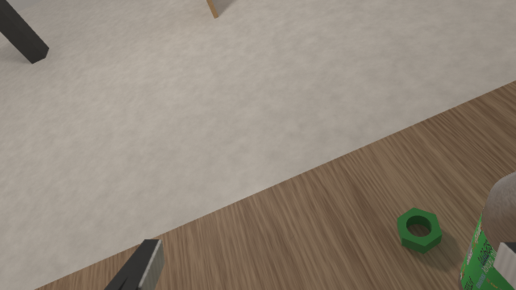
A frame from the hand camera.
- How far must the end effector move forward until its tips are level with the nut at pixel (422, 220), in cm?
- 17.4 cm
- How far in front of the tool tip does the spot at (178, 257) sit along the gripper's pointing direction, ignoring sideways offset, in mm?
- 213 mm
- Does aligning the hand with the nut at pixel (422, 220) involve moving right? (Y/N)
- Y
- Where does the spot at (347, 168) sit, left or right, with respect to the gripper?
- right
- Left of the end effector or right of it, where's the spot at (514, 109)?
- right
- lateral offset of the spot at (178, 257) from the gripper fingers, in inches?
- left by 4.3 in
